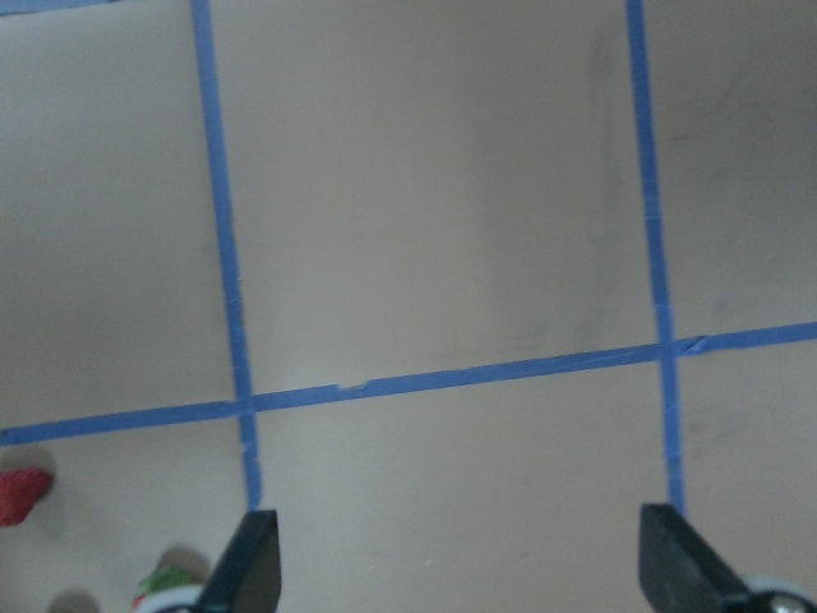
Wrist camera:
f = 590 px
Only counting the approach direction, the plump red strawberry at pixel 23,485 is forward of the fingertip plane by one hundred fifty-one millimetres.
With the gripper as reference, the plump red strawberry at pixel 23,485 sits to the left.
